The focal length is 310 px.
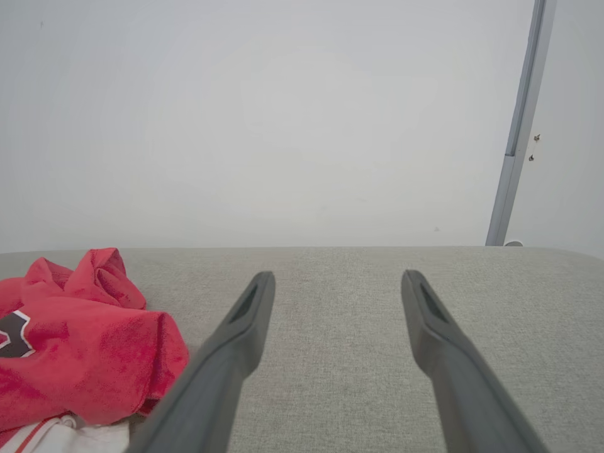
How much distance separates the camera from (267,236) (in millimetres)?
650

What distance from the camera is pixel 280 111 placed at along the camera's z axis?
0.537 m

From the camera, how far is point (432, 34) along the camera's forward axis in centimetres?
45.9

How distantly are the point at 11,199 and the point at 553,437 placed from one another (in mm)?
931

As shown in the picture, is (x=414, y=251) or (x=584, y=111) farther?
(x=584, y=111)

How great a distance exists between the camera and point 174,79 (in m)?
0.534

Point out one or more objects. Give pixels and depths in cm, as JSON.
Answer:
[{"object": "white wall", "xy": [243, 126], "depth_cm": 55.6}]

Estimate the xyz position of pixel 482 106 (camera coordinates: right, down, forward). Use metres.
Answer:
(0.300, -0.200, 0.494)

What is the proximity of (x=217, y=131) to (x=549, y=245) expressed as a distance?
2.397ft

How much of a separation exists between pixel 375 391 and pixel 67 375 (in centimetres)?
20.6

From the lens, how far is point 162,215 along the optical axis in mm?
655

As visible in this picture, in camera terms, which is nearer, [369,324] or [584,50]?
[369,324]

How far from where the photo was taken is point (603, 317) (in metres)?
0.288

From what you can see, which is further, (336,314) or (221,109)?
(221,109)

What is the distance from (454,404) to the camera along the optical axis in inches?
2.44

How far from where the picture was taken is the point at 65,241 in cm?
71.1

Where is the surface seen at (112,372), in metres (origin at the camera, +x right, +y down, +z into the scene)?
(-0.117, 0.090, 0.202)

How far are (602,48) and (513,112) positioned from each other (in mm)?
195
